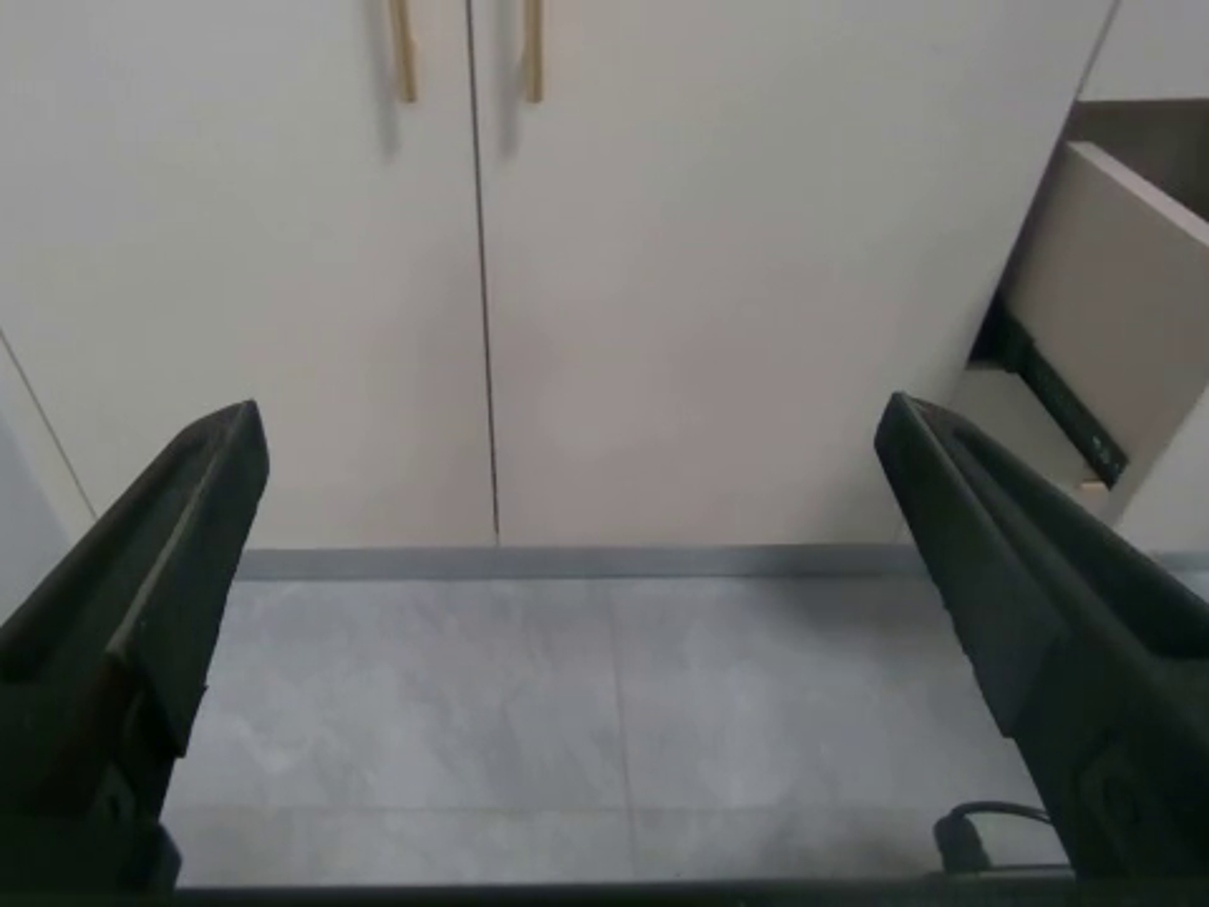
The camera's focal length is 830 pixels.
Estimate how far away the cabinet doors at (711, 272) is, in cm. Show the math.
Real size ~ 41.0 cm
Endpoints: (487, 272), (998, 272)
Size in the image = 998 - 487 = 511 px
Depth = focal length * real size / size in the image = 830 * 41.0 / 511 = 66.6 cm
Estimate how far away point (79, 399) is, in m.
0.73
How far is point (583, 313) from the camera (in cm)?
68.4
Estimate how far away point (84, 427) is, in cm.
75.0
